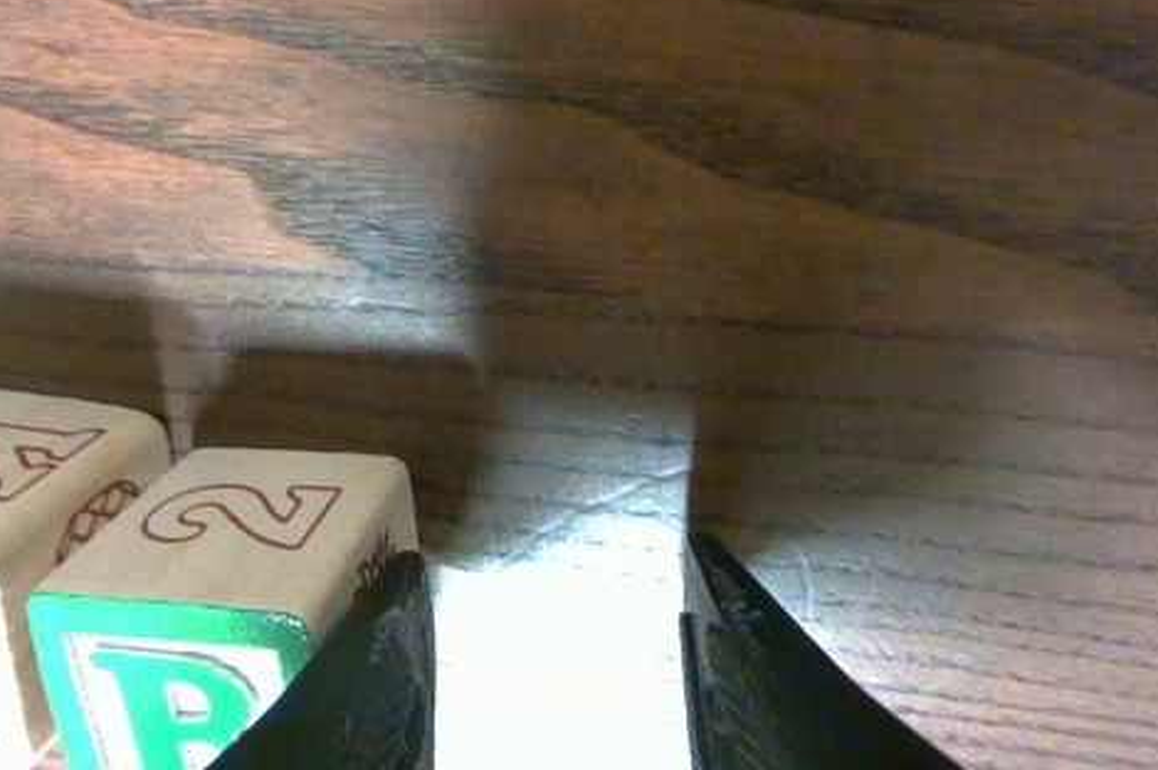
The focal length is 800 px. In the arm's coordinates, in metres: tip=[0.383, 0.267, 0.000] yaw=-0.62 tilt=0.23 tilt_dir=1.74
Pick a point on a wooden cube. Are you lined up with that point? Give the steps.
Wooden cube: at (183, 613)
Where the gripper would land: (543, 579)
Gap right in the image ≈ -0.030 m
Gap up in the image ≈ 0.012 m (as if seen from straight overhead; perspective puts the point's pixel below the landing spot)
Image right, in the arm's axes = (cos(yaw), sin(yaw)) = (cos(-0.62), sin(-0.62)) = (0.814, -0.581)
Image up, in the arm's axes = (-sin(yaw), cos(yaw)) = (0.581, 0.814)
Move = gap right * image right + gap up * image up = -0.030 * (0.814, -0.581) + 0.012 * (0.581, 0.814) = (-0.017, 0.027) m
Target = tip + move = (0.383, 0.267) + (-0.017, 0.027) = (0.366, 0.294) m
Length of the move = sqrt((-0.017)^2 + 0.027^2) = 0.032 m
Lined up (within 0.02 m)? 0.032 >= 0.02, so no
